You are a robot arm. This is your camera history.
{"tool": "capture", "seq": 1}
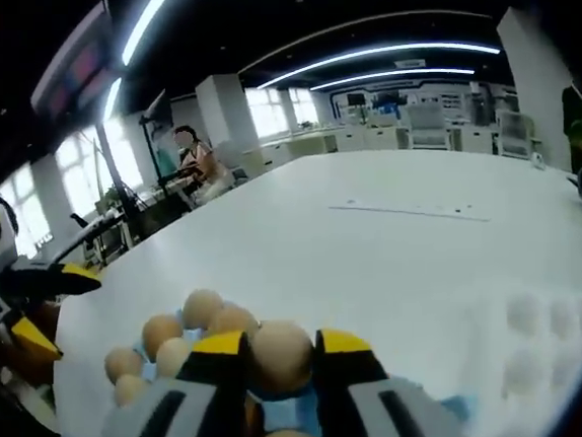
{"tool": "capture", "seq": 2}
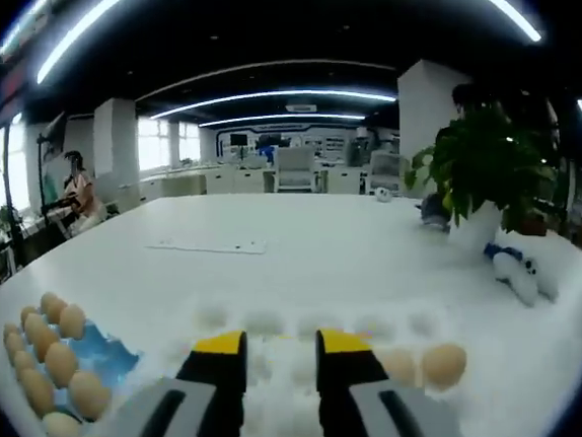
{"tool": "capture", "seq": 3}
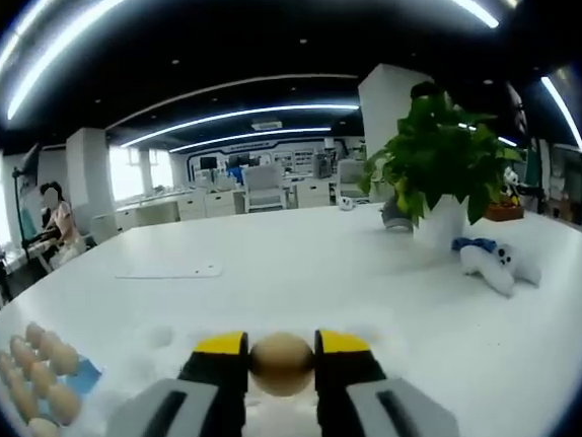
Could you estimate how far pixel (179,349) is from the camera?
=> Approx. 0.5 feet.
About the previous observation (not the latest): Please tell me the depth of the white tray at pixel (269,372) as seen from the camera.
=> Approx. 0.4 feet.
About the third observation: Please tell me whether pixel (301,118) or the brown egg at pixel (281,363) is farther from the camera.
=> Pixel (301,118).
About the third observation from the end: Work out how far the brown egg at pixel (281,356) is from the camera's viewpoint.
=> Approx. 0.3 feet.
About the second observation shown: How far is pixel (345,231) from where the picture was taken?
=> Approx. 1.6 feet.
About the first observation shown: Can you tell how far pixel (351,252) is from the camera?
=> Approx. 0.8 feet.
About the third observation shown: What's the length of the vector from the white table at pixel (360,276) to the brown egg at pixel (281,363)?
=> Approx. 0.9 feet.
